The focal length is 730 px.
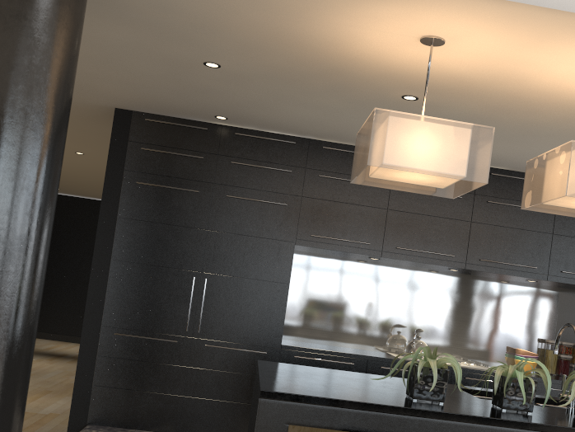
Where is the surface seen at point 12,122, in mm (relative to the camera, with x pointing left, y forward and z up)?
(1043, 2872, 352)

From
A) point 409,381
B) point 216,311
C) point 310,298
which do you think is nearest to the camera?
point 409,381

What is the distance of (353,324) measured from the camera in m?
6.57

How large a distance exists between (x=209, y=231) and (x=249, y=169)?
0.59 meters

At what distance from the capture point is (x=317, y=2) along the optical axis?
3.28 m

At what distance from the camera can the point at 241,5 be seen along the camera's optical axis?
3461 mm

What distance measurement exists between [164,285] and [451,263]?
2.35m

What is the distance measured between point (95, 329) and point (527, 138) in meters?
3.58

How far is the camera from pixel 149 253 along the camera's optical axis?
586cm

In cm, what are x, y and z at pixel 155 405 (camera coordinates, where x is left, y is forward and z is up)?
(105, 574, -150)

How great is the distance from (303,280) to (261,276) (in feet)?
2.60

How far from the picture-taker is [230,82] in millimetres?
4755

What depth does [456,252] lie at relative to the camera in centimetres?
598

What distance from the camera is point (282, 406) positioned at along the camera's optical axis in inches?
108

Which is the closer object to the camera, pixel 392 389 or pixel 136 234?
pixel 392 389

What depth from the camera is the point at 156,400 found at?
18.8ft

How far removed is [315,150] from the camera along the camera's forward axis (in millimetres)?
6007

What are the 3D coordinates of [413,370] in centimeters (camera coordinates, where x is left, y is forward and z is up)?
(-54, 306, -66)

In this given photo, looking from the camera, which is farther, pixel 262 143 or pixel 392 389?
pixel 262 143

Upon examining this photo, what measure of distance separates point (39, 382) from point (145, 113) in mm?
4394

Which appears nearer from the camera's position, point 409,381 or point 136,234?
point 409,381

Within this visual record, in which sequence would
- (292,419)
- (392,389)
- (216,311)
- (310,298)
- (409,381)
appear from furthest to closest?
(310,298), (216,311), (392,389), (409,381), (292,419)

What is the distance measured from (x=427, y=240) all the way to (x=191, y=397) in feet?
7.55
